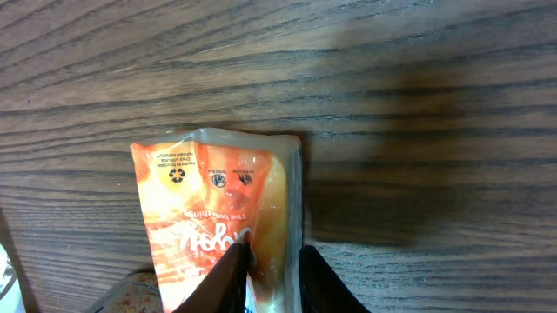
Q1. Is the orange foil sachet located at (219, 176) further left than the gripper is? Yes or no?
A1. Yes.

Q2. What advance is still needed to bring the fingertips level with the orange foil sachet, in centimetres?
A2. 1.0

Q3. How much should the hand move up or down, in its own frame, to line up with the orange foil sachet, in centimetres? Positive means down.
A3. -2.6

